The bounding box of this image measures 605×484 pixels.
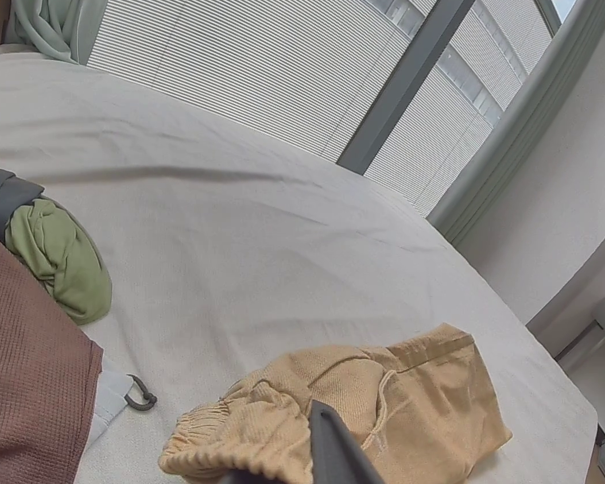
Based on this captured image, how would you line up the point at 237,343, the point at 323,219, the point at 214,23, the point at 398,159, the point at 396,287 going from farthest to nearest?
1. the point at 398,159
2. the point at 214,23
3. the point at 323,219
4. the point at 396,287
5. the point at 237,343

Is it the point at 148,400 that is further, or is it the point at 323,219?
the point at 323,219

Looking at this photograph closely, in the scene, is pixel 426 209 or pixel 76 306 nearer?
pixel 76 306

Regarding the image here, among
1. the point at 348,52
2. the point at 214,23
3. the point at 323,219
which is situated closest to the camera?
the point at 323,219

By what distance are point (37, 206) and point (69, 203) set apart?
0.088m

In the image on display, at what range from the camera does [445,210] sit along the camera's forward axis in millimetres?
1807

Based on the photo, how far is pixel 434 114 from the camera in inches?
58.34

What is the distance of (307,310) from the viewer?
0.401 metres

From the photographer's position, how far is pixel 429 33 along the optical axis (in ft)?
3.988

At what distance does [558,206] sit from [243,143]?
6.472 ft

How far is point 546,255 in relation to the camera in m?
1.601

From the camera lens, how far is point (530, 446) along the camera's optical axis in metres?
0.386

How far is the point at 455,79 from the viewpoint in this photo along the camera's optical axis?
1384 mm

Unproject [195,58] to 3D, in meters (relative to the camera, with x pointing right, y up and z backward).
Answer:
(-0.406, 0.709, -0.997)

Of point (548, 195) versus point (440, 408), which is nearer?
point (440, 408)

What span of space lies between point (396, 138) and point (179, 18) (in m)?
1.154

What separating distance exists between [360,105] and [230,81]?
0.659m

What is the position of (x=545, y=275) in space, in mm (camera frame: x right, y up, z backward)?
(1559, -206, -1583)

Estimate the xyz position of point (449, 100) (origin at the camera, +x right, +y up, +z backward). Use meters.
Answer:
(0.807, 0.781, -1.455)

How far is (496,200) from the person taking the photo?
1.907 m

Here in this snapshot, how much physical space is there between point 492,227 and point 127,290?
7.428 ft

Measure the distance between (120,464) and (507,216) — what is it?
2.331m

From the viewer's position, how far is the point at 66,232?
0.237 metres
